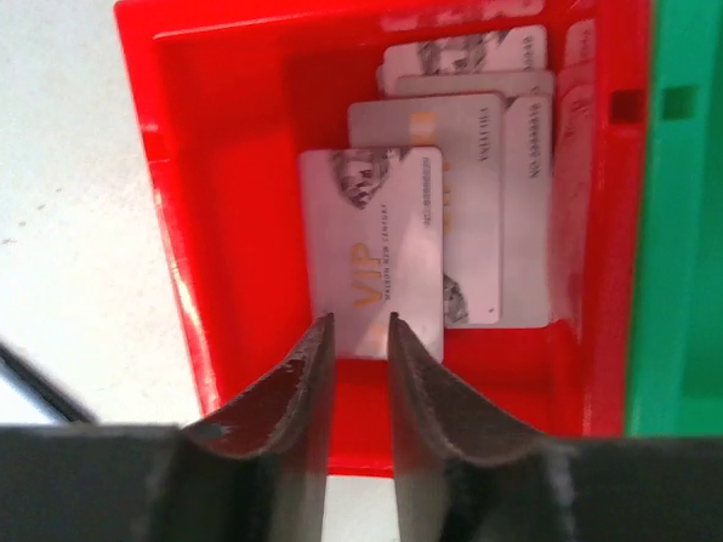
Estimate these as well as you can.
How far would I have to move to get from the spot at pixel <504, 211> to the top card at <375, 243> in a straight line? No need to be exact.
about 5cm

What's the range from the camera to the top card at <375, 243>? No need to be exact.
about 20cm

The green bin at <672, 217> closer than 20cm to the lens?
yes

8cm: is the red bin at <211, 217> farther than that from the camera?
yes

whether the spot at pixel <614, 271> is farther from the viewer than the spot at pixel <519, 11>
no

